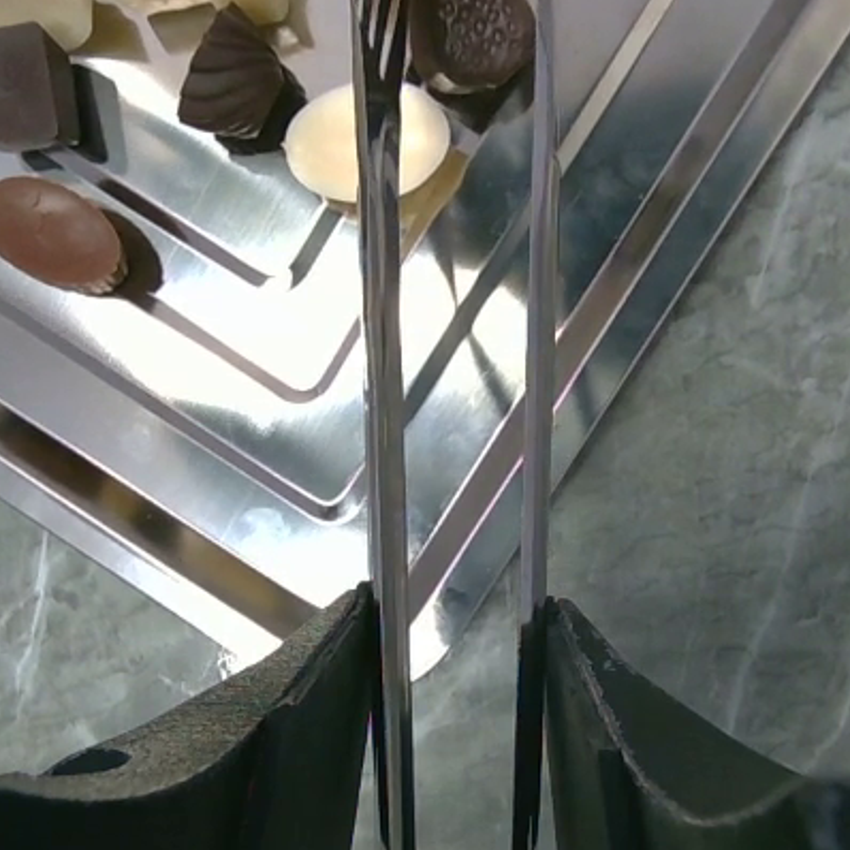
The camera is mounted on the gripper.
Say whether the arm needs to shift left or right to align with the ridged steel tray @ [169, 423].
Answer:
That's left.
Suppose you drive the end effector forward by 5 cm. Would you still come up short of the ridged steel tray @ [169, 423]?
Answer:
yes
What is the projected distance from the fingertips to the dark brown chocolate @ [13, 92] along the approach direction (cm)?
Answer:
12.7 cm in the pointing direction.
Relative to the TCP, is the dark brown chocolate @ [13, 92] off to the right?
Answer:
no
